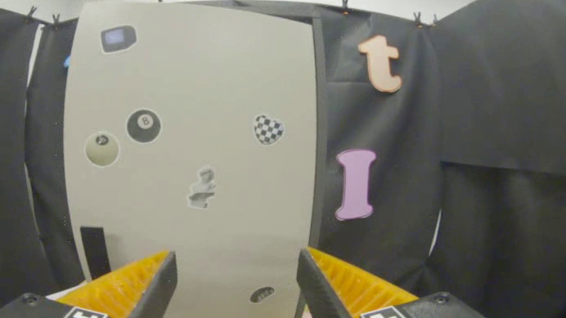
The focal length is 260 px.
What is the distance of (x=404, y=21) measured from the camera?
953 millimetres

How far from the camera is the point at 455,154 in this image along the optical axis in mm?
917

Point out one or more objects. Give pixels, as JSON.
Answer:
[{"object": "pale ball sticker", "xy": [102, 149]}, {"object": "shoe cabinet door", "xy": [198, 180]}, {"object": "black billiard ball sticker", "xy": [144, 125]}, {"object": "checkered heart sticker", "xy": [269, 130]}, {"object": "dark upright handle", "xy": [96, 252]}]

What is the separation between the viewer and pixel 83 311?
0.054 metres

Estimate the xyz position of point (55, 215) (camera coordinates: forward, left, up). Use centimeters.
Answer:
(74.5, 90.2, -28.4)

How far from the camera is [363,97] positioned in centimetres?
94.6

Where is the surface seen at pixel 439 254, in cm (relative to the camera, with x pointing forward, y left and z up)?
(95.5, -74.0, -49.0)

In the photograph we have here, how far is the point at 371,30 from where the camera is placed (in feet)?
3.085

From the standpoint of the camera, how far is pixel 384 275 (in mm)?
1010

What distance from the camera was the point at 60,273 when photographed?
2.511 feet

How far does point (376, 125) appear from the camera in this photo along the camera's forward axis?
0.951m

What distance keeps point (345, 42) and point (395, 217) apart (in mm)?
818

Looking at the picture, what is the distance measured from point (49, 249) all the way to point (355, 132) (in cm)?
142.2

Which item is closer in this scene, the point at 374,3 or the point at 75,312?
the point at 75,312

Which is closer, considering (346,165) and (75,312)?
(75,312)

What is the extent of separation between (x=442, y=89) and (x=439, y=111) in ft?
0.372

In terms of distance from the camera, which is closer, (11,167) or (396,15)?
(11,167)

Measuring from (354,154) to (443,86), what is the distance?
0.562m
